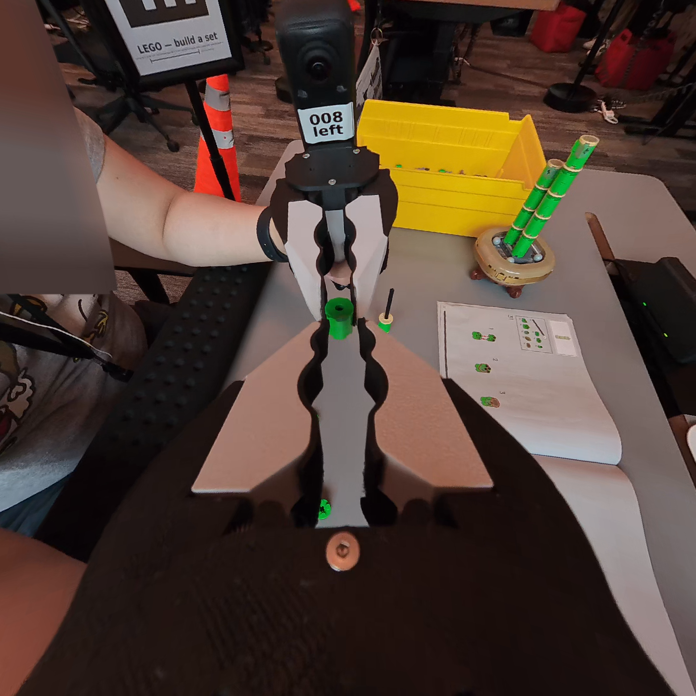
Operator: Is the tan pot near (514, 260) or the table near (433, 263) the nearer one?
Robot: the tan pot
Operator: How far off is the open instruction booklet near (527, 376) from whoever took this picture in meters?
Robot: 0.349 m
Operator: Tell me the distance from the viewpoint to the yellow bin near (451, 195). Answer in meters.
Robot: 0.422 m
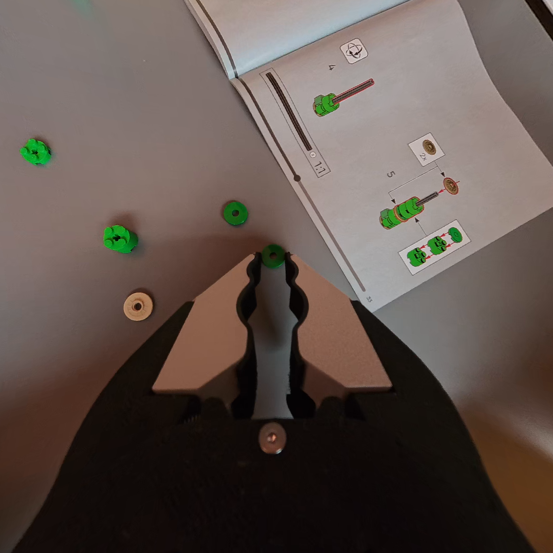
Operator: Is pixel (294, 446) or the open instruction booklet near (389, 119) the nearer one?
Robot: pixel (294, 446)
Operator: How far off is the green round plate near (273, 255) from whoever took this picture in meters?
Robot: 0.155 m
Operator: Tell me the distance from the viewpoint to pixel (22, 74). Answer in meters.
Robot: 0.166 m
